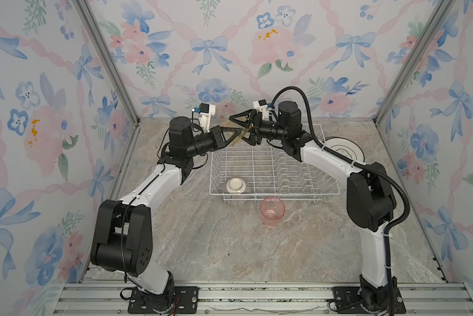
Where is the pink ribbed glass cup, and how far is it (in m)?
(274, 210), 0.929 m
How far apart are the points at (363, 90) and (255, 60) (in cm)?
51.5
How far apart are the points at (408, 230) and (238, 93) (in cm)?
84.7
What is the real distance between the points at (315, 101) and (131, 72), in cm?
82.3
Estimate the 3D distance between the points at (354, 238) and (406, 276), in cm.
17.9
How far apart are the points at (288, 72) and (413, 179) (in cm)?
66.5
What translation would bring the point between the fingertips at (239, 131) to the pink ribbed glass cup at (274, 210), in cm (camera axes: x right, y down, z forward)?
12.7, 28.2, 12.0
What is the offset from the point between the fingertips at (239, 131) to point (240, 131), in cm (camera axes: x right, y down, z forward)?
0.2, 0.1, -1.1
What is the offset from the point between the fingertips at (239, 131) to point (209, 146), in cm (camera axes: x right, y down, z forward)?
-8.6, 5.0, -6.4
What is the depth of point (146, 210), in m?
0.466
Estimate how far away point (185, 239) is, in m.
0.875
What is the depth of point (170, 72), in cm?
106.7
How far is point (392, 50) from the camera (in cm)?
99.4
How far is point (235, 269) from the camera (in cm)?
81.4
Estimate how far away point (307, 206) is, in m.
0.935
